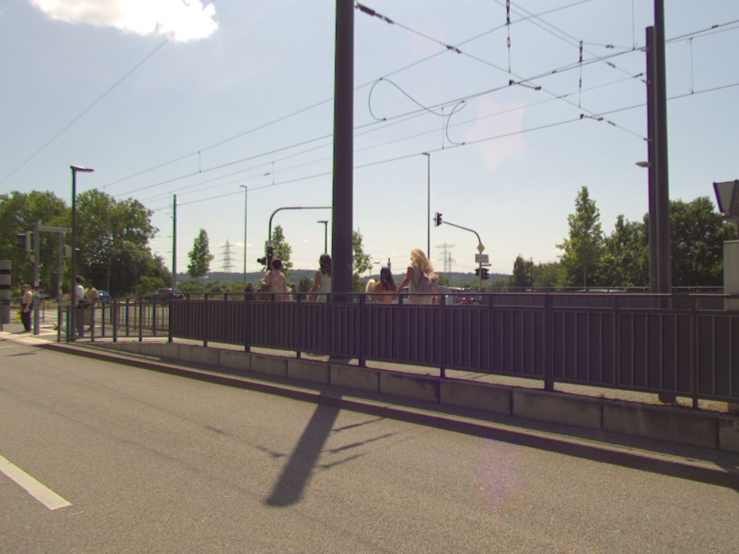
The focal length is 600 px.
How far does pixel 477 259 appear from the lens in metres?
41.8

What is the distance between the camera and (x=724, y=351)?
466 centimetres

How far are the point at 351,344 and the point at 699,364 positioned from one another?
4.47 metres

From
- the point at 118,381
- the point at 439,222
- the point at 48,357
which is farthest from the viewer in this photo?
the point at 439,222

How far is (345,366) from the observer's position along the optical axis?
8157 millimetres

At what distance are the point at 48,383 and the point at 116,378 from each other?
988 mm

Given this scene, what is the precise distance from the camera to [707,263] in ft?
188

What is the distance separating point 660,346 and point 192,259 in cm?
6946

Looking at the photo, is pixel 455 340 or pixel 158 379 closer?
pixel 455 340

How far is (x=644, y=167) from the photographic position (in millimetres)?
16545

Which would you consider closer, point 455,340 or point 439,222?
point 455,340

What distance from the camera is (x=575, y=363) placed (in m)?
5.66

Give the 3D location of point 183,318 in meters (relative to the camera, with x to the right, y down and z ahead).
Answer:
(-3.46, 0.76, 11.79)

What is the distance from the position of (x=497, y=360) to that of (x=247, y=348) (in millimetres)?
4917

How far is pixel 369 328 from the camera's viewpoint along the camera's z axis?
25.8 feet

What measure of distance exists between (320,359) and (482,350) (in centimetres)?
320

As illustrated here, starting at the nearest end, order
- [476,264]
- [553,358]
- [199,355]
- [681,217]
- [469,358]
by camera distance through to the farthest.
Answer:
[553,358] < [469,358] < [199,355] < [476,264] < [681,217]

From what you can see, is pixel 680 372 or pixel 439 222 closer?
pixel 680 372

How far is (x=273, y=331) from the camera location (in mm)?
9549

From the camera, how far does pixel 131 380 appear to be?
10.4 m

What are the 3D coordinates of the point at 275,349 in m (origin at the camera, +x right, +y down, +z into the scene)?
(-1.41, 1.07, 9.39)

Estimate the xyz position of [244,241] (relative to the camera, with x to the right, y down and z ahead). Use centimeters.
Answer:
(-1303, -363, 6518)

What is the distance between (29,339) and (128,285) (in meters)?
64.2
